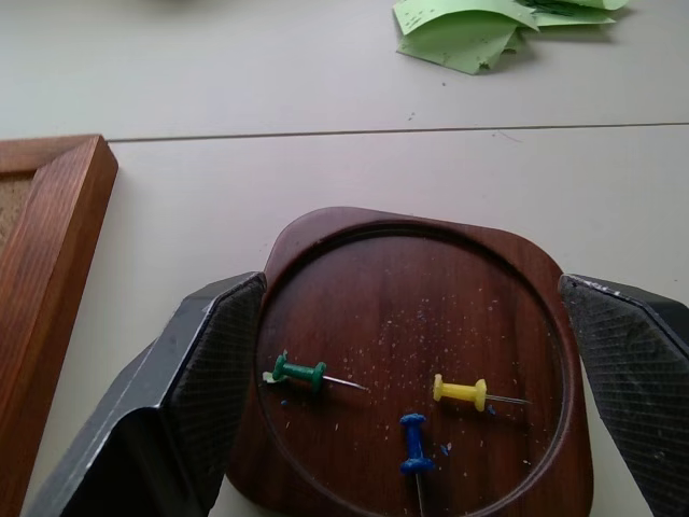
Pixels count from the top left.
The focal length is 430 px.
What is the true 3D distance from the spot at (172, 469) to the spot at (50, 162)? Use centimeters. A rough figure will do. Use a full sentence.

The spot at (50, 162) lies at a distance from the spot at (172, 469) of about 15 cm.

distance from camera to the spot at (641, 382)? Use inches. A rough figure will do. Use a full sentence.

From the viewpoint of this photo, the spot at (641, 382) is 3 in away.

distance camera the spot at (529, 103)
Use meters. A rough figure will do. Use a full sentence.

The spot at (529, 103) has a depth from the camera of 0.22 m.

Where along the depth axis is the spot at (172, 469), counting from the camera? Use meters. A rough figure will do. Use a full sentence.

In camera coordinates, the spot at (172, 469) has a depth of 0.06 m.

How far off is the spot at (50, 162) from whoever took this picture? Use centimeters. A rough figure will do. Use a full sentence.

The distance from the camera to the spot at (50, 162) is 16 cm.

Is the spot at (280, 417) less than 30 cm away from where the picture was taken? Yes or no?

Yes

